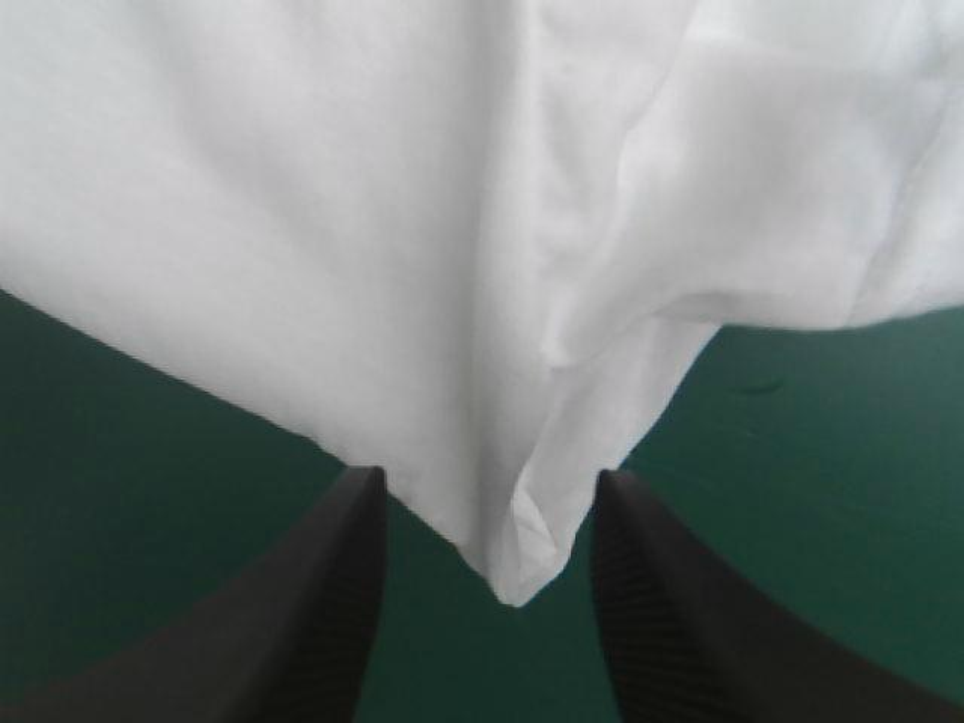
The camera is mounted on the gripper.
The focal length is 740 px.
Expressed in the hand's own frame, the displacement to the T-shirt at column 303, row 226 is 3.7 cm left, 3.9 cm up and 4.5 cm forward.
